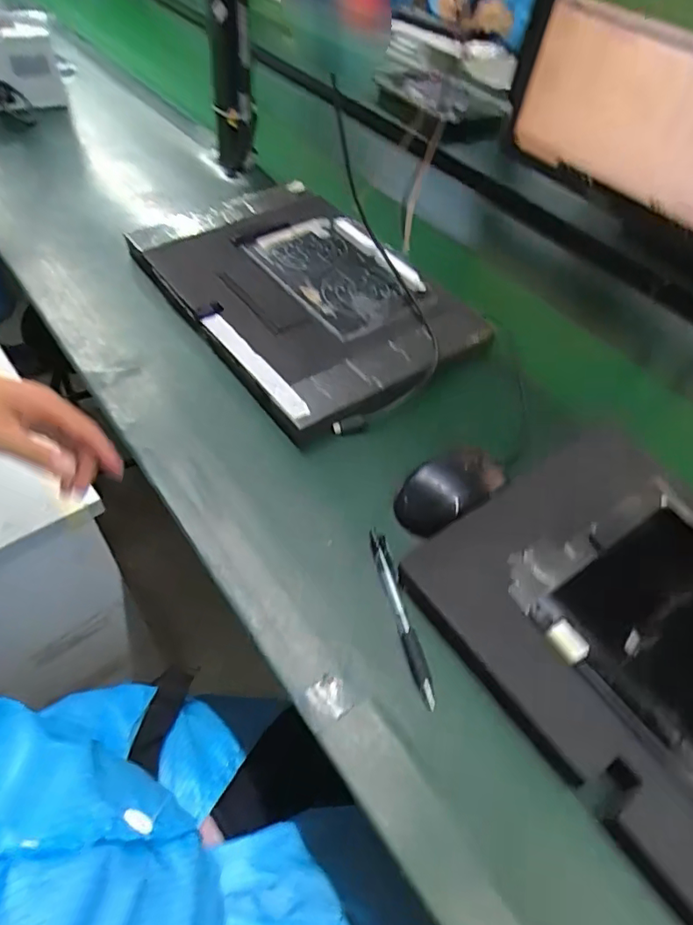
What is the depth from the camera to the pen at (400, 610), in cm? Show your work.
Opposite edges: (373, 531), (432, 710)
Physical size parallel to the image plane ≈ 14.5 cm
Apparent size = √((432 − 373)² + (710 − 531)²) = 188 px
Focal length ≈ 550 px
Distance from the camera = focal length × physical size ÷ apparent size = 550 × 14.5 ÷ 188 = 42.4 cm
